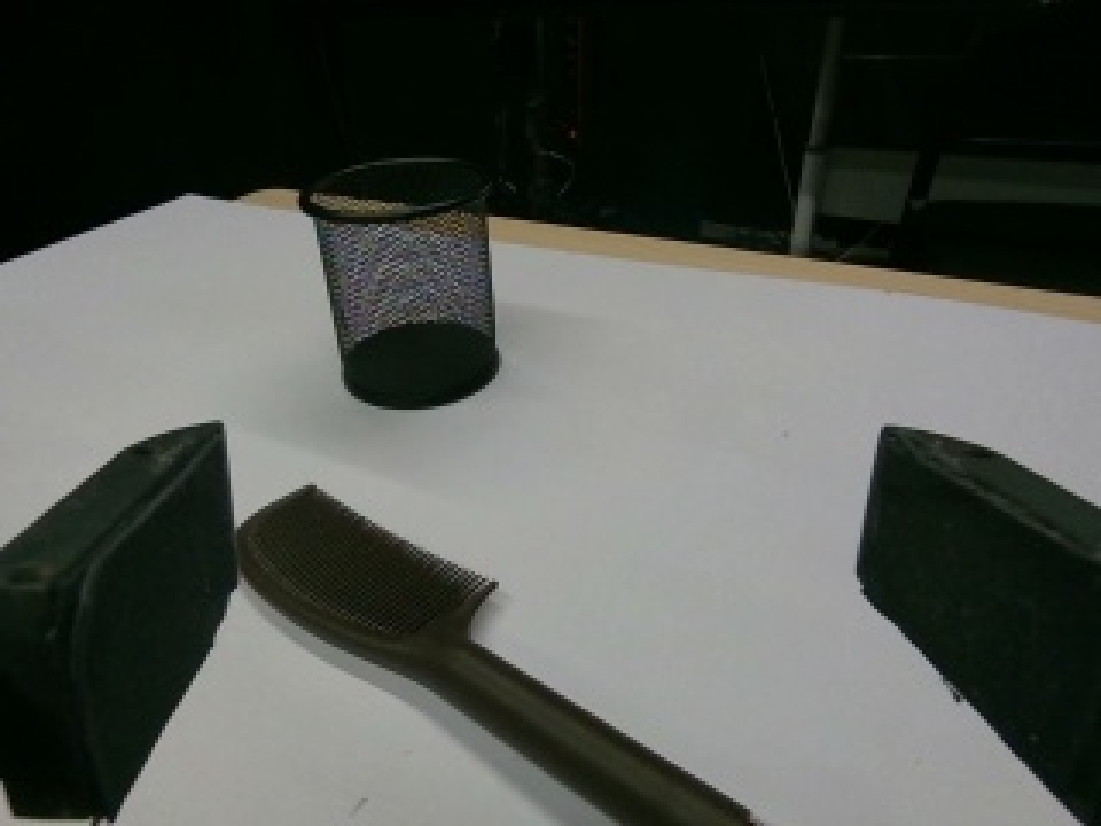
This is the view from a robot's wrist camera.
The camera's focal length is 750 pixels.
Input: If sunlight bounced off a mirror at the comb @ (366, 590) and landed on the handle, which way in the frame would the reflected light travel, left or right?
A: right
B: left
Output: A
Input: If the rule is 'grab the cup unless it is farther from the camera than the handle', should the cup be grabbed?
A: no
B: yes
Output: A
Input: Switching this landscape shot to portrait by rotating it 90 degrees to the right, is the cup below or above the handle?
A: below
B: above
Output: B
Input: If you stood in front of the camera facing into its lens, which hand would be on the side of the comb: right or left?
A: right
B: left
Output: A
